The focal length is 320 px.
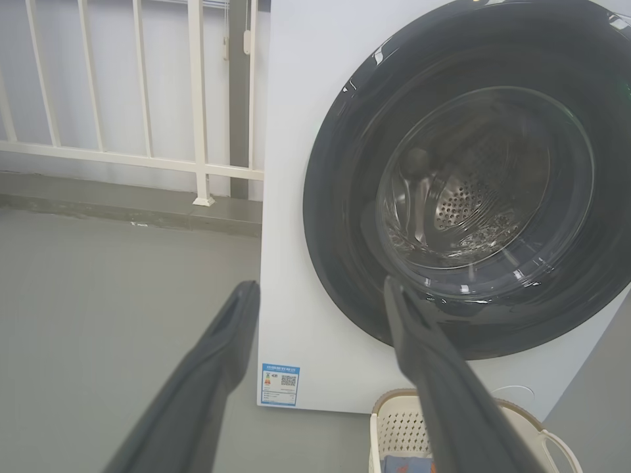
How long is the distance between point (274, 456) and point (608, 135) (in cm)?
67.2

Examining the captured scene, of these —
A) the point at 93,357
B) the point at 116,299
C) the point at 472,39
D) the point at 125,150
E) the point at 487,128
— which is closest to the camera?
the point at 472,39

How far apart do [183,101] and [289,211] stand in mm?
865

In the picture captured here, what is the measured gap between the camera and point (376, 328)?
48.1 centimetres

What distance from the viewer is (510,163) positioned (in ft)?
1.442

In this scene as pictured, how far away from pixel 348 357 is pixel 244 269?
554mm

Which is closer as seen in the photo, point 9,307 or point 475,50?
point 475,50

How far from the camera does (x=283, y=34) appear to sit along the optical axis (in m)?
0.339

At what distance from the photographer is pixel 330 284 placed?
0.448 meters

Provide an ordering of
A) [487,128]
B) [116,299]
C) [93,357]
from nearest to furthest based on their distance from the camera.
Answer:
[487,128] < [93,357] < [116,299]

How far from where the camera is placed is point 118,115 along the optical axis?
109.6 centimetres

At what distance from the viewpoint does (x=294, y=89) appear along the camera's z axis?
0.365m

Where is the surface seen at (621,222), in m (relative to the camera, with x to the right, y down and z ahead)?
(0.402, -0.018, 0.401)

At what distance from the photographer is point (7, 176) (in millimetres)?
1235

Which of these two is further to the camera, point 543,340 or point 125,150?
point 125,150

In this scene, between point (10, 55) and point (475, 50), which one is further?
point (10, 55)

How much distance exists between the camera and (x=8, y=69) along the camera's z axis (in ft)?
3.300

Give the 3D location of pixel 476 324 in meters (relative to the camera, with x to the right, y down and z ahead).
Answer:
(0.240, 0.132, 0.479)

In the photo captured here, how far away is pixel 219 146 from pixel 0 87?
0.701 meters

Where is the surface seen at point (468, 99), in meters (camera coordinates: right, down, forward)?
(0.182, -0.163, 0.376)

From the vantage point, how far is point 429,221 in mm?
492

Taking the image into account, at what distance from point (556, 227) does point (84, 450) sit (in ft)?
2.674

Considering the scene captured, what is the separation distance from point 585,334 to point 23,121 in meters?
1.644
